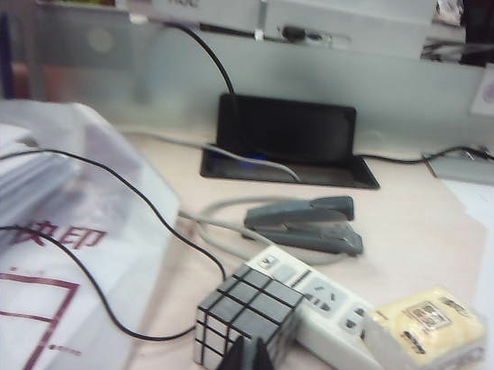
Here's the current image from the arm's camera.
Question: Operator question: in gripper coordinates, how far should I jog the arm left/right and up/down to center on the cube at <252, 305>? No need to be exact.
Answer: It's 2 cm left and 14 cm down.

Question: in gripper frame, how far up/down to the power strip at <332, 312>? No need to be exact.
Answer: It's 17 cm down.

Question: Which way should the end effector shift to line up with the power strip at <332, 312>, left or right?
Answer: Right!

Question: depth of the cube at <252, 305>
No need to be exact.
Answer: About 29 cm from the camera.

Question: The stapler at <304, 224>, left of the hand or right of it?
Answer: It's right for the stapler at <304, 224>.

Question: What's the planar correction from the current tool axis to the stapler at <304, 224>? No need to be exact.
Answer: Shift 2 cm right and 18 cm down.

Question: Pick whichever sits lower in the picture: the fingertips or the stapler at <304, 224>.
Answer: The fingertips are lower in the picture.

